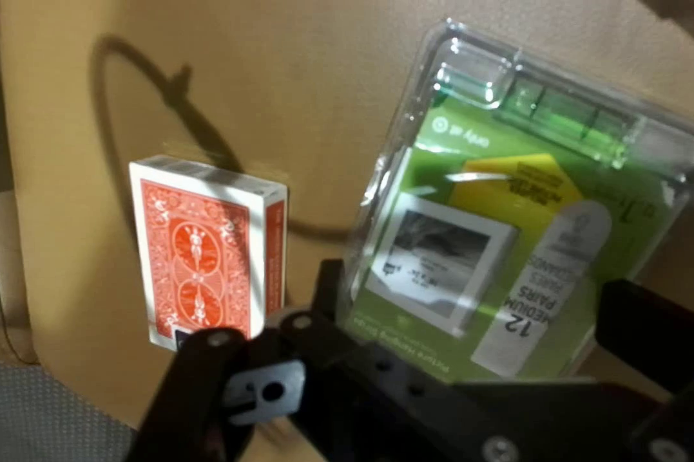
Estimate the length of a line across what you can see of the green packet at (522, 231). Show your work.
Physical size ≈ 9.8 cm
Opposite edges: (375, 169), (631, 277)
Apparent size = √((631 − 375)² + (277 − 169)²) = 278 px
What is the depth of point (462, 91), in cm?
15.1
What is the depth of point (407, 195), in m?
0.162
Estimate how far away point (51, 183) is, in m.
0.299
